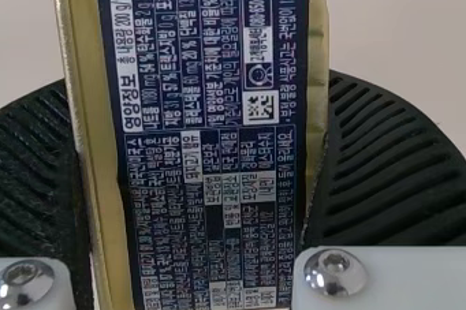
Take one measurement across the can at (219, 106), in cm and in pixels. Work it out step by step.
Real size ≈ 4.6 cm
Edge pixels: (73, 120), (327, 97)
Size in the image = √((327 − 73)² + (120 − 97)²) = 255 px
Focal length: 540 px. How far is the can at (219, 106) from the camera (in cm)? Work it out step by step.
Depth = focal length × real size / size in the image = 540 × 4.6 / 255 = 9.7 cm
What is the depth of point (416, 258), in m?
0.065
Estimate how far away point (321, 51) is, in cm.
9.6
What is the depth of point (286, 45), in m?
0.095
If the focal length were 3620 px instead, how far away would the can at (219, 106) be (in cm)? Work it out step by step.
Depth = focal length × real size / size in the image = 3620 × 4.6 / 255 = 65.3 cm
